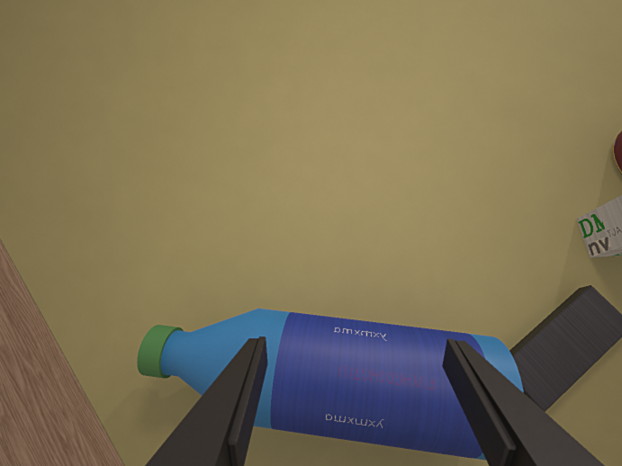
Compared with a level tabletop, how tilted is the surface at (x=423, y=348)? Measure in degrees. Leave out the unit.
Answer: 38
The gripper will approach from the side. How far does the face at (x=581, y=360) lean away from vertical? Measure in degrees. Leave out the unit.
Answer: 90
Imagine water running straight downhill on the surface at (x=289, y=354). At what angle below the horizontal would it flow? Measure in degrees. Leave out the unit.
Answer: 16
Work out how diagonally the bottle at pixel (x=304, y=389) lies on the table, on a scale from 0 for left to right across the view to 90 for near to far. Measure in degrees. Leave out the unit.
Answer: 7
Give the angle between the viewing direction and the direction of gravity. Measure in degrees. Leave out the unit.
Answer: 20
